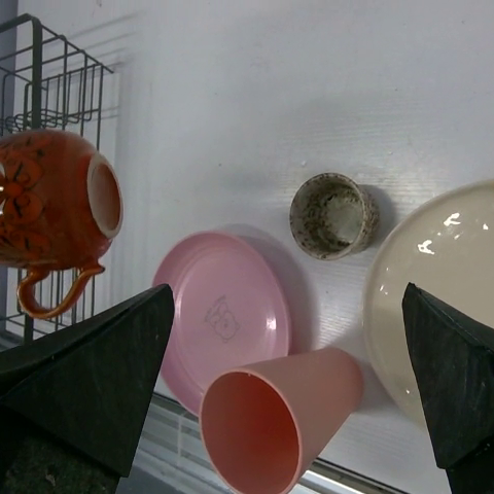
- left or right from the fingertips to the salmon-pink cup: left
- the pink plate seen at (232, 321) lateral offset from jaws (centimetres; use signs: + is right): -6.9
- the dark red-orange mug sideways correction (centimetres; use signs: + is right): -12.8
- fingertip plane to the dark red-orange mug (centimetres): 6.6
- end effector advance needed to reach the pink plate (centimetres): 13.4
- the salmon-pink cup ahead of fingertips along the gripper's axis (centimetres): 2.2
